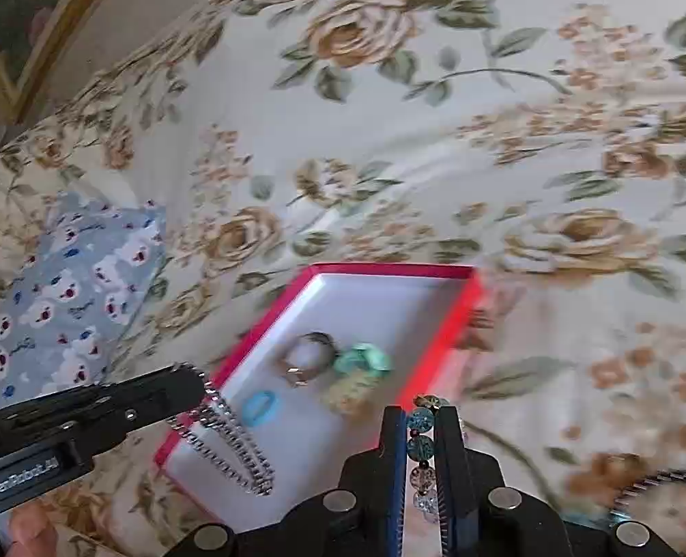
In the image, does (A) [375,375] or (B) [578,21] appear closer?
(A) [375,375]

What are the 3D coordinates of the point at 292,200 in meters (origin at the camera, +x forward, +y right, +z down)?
(0.675, -0.084, -0.127)

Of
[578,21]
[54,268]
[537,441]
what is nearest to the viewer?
[537,441]

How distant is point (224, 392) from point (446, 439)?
35.9 cm

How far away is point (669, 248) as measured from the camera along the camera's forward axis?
270 millimetres

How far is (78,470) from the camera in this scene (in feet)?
0.418

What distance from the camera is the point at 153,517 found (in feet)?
1.151

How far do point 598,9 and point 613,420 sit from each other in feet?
1.704

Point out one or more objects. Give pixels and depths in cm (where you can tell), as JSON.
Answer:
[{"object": "beaded bracelet", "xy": [421, 442]}, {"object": "floral cream bedspread", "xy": [644, 128], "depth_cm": 39.8}]

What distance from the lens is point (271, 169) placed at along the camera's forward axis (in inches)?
26.76

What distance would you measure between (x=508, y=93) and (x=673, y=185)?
0.260 metres

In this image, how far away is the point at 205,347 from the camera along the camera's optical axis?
1.803ft

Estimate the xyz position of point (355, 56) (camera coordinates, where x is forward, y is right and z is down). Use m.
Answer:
(0.569, 0.006, -0.333)

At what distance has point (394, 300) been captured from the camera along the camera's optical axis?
419mm

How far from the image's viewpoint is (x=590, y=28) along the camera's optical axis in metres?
0.415

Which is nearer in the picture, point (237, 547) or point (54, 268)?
point (237, 547)

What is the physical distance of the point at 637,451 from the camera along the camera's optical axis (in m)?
0.180

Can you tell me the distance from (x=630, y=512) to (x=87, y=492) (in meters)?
0.614
